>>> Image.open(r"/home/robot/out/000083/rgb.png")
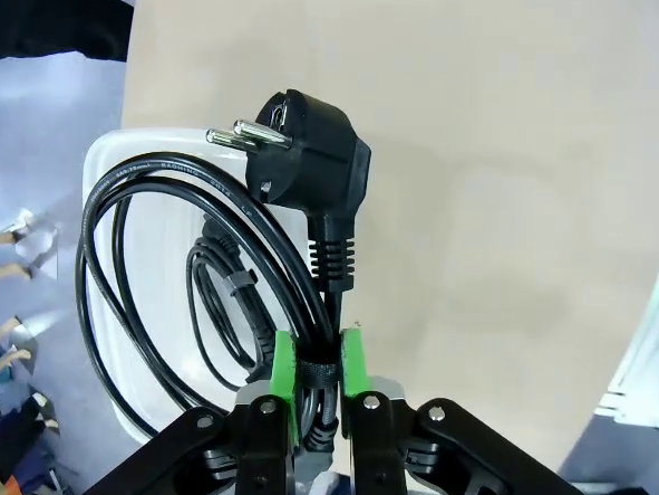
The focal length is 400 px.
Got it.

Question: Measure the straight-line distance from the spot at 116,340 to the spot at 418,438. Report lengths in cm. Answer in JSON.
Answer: {"estimate_cm": 35.8}

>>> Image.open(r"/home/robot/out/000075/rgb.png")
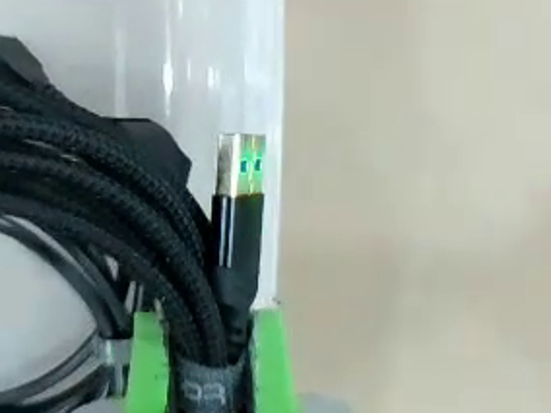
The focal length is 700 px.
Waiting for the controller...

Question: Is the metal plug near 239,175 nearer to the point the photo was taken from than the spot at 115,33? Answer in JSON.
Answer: {"estimate": true}

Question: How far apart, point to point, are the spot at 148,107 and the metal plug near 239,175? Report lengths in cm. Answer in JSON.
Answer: {"estimate_cm": 17.3}

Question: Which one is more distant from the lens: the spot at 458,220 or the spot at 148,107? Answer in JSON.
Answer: {"estimate": "spot at 458,220"}

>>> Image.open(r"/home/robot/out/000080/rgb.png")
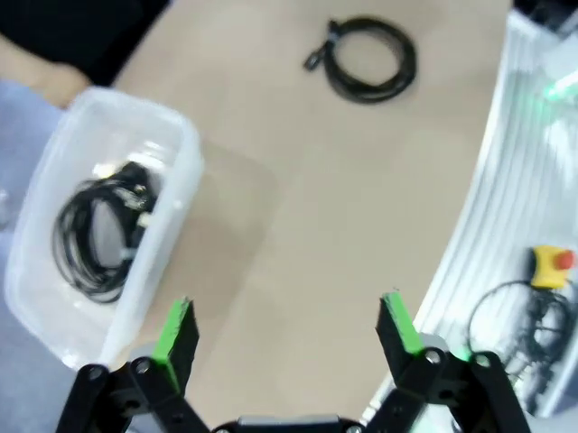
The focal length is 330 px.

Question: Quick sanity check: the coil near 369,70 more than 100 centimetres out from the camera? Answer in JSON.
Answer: {"estimate": false}

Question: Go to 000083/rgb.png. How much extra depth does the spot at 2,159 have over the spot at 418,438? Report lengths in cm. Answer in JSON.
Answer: {"estimate_cm": 152.8}

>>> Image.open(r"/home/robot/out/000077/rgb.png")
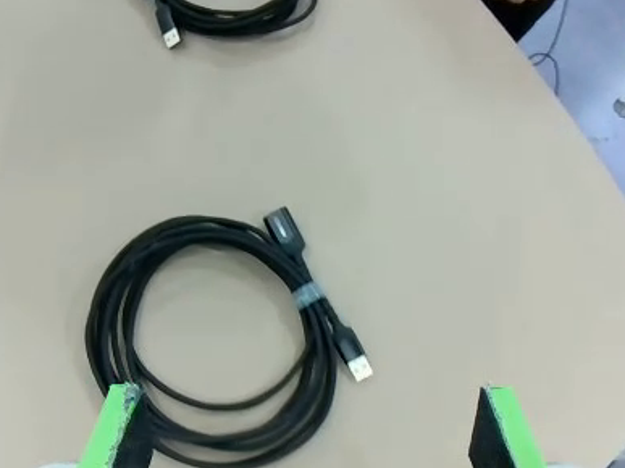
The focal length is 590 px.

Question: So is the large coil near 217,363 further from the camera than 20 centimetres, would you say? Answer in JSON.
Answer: {"estimate": true}

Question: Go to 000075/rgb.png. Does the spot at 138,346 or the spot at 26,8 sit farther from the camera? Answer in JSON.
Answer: {"estimate": "spot at 26,8"}

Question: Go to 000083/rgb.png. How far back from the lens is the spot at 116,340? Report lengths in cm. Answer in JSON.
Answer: {"estimate_cm": 36.1}

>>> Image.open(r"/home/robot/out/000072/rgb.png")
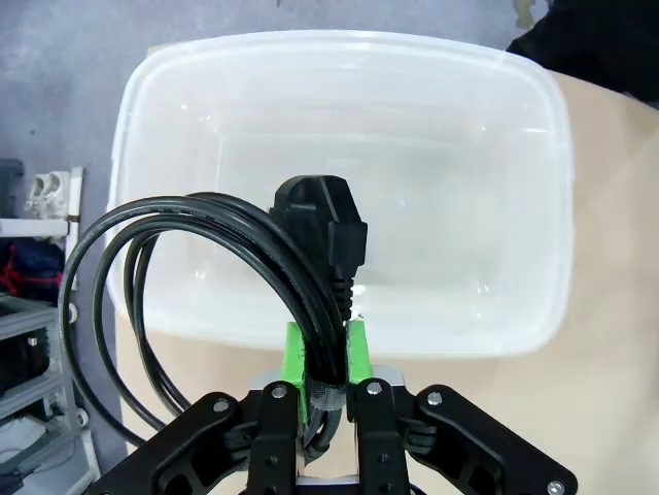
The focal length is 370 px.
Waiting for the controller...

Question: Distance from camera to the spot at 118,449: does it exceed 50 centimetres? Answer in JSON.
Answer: {"estimate": true}

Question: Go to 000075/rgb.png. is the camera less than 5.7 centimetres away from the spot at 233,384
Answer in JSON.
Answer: {"estimate": false}

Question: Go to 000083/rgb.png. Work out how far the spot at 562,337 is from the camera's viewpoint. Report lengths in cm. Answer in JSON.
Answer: {"estimate_cm": 36.0}

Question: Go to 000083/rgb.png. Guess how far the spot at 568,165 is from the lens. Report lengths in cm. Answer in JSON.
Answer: {"estimate_cm": 31.3}

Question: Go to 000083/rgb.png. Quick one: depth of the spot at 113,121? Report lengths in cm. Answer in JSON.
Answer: {"estimate_cm": 139.0}

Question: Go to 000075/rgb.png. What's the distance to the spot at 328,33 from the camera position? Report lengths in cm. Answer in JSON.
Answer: {"estimate_cm": 31.4}

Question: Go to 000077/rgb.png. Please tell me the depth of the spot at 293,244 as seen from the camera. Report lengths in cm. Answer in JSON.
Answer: {"estimate_cm": 37.5}

